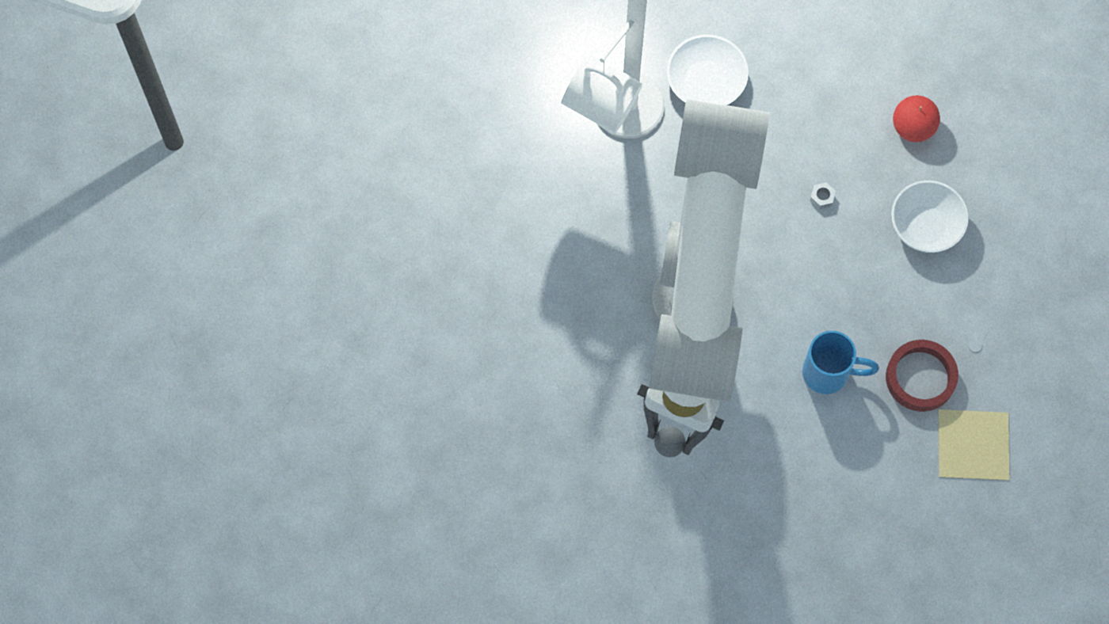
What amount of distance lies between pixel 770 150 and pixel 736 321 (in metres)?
0.269

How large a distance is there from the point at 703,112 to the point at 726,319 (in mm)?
241

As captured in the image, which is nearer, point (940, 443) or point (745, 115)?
point (745, 115)

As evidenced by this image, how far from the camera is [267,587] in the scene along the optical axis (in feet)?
10.211

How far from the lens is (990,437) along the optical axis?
10.434 ft

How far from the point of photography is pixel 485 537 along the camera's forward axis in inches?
123.44

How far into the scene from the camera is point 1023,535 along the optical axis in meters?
3.138

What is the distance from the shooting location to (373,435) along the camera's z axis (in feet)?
10.437

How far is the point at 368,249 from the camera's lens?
3.270 m

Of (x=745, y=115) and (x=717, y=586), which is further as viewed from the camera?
(x=717, y=586)

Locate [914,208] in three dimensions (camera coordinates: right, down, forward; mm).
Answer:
(519, -149, 3288)

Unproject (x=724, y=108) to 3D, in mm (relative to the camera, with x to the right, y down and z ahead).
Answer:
(191, -228, 2560)

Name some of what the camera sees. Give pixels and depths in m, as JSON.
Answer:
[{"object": "mug", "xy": [601, 93], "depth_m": 3.066}, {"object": "nut", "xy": [825, 189], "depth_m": 3.291}]

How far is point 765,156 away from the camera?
10.887 ft

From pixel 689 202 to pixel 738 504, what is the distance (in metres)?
0.699

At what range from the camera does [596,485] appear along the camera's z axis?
315.9 cm

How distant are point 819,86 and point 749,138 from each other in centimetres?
84.6
